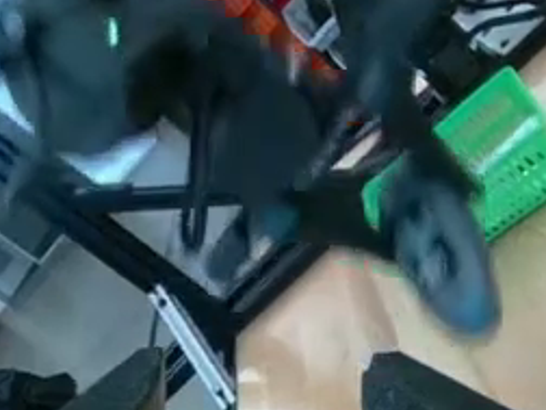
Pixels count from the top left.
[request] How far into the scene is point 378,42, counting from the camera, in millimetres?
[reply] 328 millimetres
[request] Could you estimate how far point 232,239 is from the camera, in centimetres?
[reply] 36.2 centimetres
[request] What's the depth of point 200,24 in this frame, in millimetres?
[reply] 349 millimetres
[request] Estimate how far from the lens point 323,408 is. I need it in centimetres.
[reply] 55.8 centimetres
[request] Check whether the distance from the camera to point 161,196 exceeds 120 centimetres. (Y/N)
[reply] N
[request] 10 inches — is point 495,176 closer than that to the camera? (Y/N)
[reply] N
